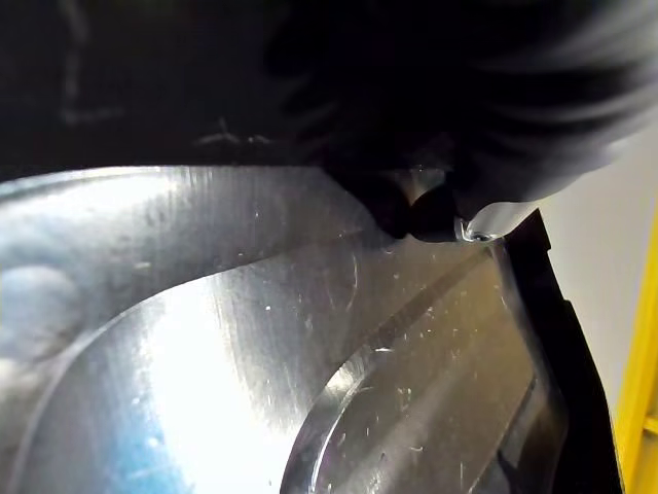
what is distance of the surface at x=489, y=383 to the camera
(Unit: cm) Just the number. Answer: 16.4
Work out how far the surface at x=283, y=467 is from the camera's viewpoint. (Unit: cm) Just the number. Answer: 8.5
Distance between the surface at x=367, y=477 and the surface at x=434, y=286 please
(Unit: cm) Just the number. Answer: 7.8
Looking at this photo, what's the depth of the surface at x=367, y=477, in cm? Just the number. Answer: 10.2
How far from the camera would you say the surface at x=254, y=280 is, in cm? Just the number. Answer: 8.4
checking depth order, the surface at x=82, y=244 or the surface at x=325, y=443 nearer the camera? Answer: surface at x=82, y=244
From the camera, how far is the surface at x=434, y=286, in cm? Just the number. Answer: 14.0
